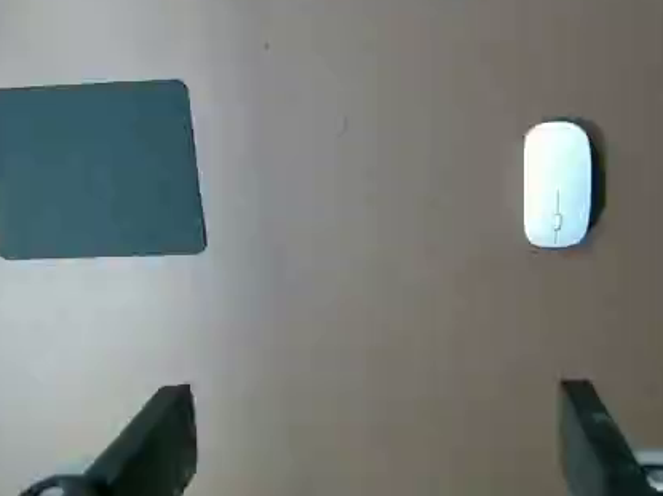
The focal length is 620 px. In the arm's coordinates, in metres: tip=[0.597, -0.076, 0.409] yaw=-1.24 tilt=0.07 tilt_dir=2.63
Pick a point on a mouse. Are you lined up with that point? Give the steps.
Mouse: pixel (558, 147)
Where the gripper would land: (433, 156)
Gap right in the image ≈ 0.108 m
Gap up in the image ≈ 0.010 m
Image right, in the arm's axes = (cos(yaw), sin(yaw)) = (cos(-1.24), sin(-1.24)) = (0.325, -0.946)
Image up, in the arm's axes = (-sin(yaw), cos(yaw)) = (0.946, 0.325)
Move = gap right × image right + gap up × image up = 0.108 × (0.325, -0.946) + 0.010 × (0.946, 0.325) = (0.045, -0.099) m
Target = tip + move = (0.597, -0.076) + (0.045, -0.099) = (0.642, -0.175) m
Distance to move = √(0.045² + (-0.099)²) = 0.109 m
Lined up (within 0.02 m)? 0.109 ≥ 0.02, so no
